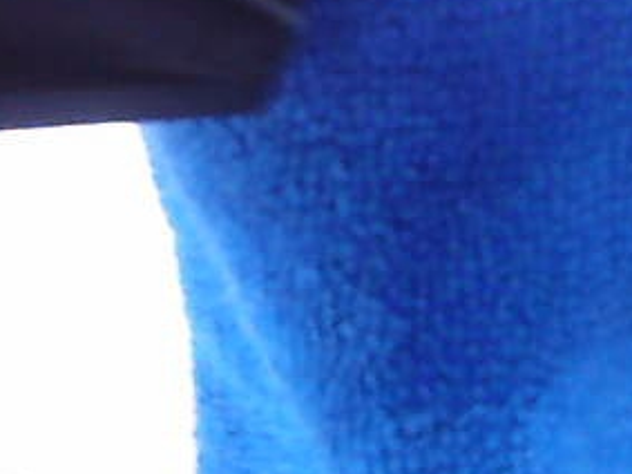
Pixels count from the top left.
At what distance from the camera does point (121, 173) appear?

Depth: 18.5 cm.

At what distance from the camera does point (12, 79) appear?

Depth: 8.6 cm.

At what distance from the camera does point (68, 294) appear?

Depth: 19.4 cm.

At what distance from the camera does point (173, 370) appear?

Depth: 18.1 cm.

